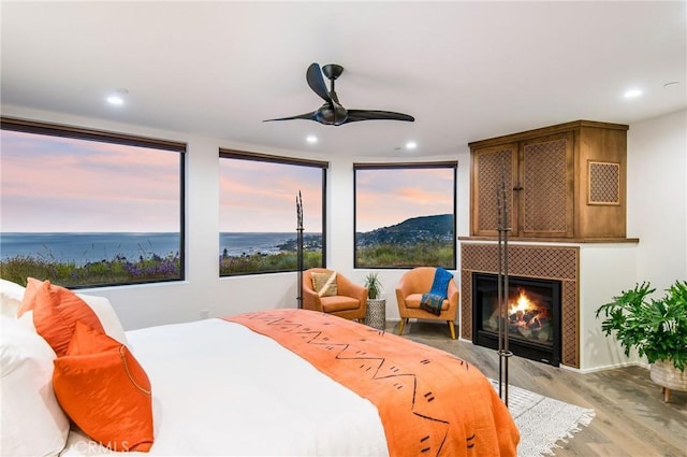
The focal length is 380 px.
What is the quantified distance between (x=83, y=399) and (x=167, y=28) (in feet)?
6.16

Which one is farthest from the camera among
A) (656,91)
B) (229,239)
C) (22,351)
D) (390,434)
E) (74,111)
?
(229,239)

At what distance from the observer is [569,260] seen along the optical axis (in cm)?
378

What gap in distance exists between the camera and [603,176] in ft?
12.7

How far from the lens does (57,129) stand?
144 inches

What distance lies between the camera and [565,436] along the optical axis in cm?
248

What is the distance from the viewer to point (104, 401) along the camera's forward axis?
1.24 meters

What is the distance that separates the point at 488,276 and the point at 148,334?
364 centimetres

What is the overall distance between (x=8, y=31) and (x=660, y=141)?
17.1 feet

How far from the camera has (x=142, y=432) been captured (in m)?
1.26

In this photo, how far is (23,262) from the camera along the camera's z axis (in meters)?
3.70

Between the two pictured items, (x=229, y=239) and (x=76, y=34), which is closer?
(x=76, y=34)

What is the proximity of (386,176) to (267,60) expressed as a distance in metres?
3.65

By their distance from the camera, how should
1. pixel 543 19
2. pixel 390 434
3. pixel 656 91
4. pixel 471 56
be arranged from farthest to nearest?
pixel 656 91 > pixel 471 56 > pixel 543 19 > pixel 390 434

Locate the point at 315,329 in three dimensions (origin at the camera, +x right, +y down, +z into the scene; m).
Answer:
(-0.19, 0.67, 2.51)

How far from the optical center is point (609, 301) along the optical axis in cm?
380

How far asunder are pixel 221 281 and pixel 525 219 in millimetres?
3670

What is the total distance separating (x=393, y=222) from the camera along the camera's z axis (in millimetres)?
5949

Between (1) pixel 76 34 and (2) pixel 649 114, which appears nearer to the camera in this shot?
(1) pixel 76 34

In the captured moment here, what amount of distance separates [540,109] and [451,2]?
2015 mm

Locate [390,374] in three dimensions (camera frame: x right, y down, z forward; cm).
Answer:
(22, 67, 174)

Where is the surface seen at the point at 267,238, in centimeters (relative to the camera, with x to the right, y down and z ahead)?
(-108, 14, 537)

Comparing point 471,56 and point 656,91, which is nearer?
point 471,56
